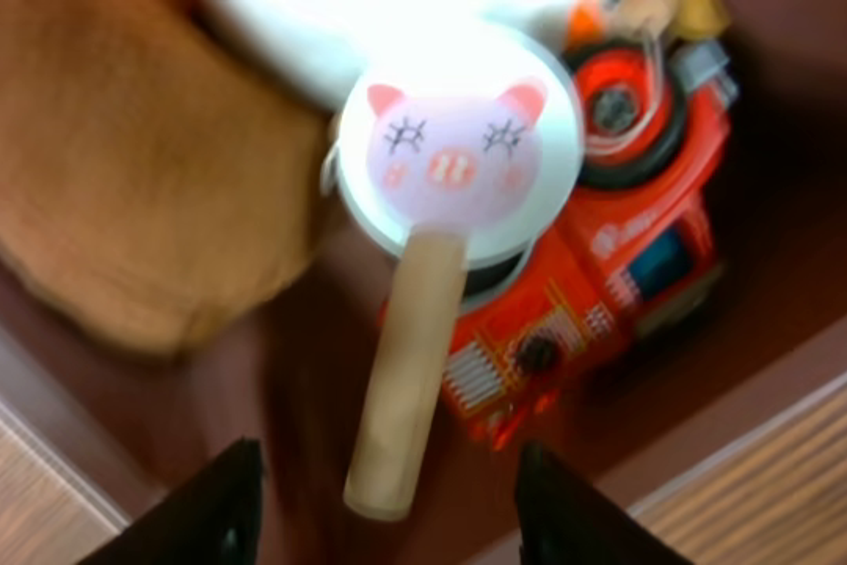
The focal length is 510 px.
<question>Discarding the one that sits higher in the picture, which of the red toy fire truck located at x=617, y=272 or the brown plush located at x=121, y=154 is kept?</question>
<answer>The red toy fire truck.</answer>
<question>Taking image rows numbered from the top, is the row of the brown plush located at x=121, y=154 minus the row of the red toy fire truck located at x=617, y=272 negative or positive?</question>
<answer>Negative.</answer>
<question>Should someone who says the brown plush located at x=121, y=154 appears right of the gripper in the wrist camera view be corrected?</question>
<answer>Yes.</answer>
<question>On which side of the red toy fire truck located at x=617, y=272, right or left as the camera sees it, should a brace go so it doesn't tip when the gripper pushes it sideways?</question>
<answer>Right.</answer>
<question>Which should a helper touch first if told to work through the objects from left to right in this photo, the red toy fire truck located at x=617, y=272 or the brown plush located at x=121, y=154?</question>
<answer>The brown plush.</answer>
